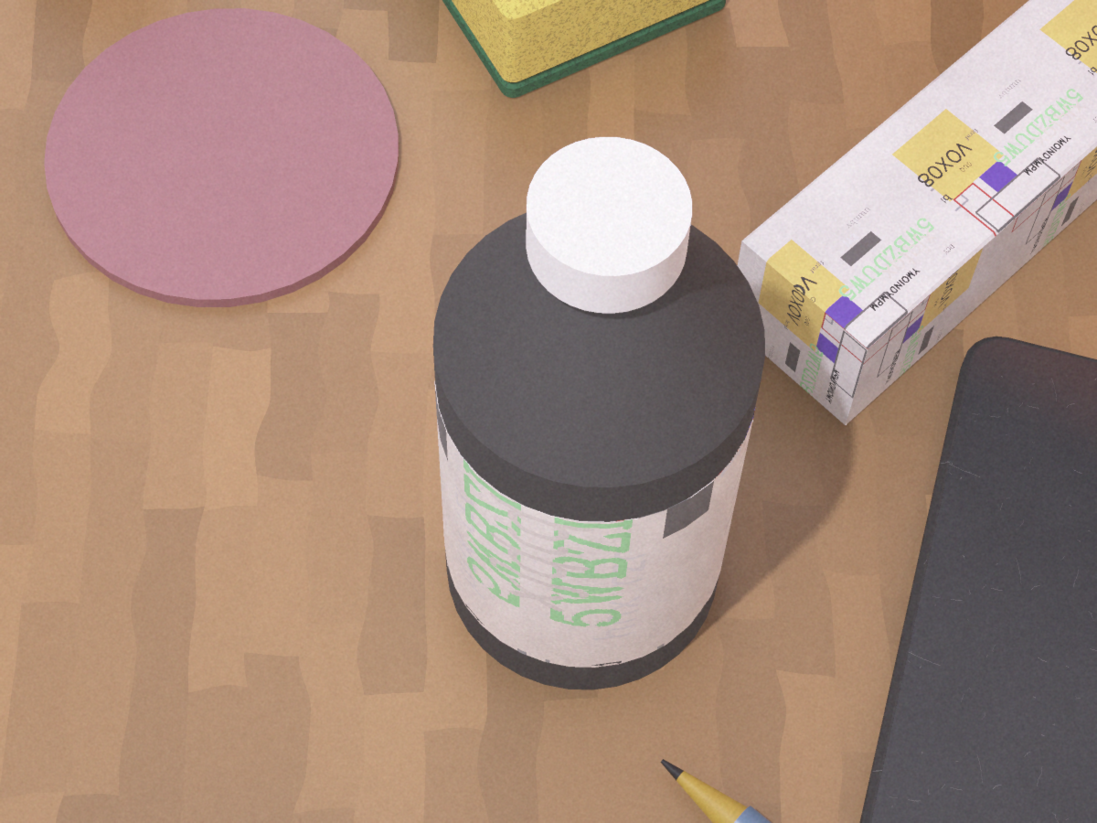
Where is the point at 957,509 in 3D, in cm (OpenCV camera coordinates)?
(10.0, 2.4, 53.1)

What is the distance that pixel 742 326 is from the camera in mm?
427

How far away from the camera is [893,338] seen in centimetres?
52.6

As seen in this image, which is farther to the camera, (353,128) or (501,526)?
(353,128)

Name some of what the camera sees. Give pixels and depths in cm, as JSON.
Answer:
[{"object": "bottle", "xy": [593, 420], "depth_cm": 41.2}]

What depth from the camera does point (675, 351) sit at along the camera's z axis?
0.409 meters

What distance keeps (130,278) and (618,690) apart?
6.59 inches

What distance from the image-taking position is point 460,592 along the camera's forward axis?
1.666 ft

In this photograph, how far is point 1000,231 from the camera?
1.743 feet

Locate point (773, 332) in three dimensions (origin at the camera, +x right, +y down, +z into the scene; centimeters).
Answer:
(5.7, -2.0, 54.7)

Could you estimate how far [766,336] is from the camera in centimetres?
55.1

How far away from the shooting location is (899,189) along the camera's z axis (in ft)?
1.757

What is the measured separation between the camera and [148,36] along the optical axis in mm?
599

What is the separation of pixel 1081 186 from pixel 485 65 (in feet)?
0.538

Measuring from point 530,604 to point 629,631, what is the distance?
2.5cm

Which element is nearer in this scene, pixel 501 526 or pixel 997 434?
pixel 501 526

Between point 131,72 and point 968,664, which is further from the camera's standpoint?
point 131,72

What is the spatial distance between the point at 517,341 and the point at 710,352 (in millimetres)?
37
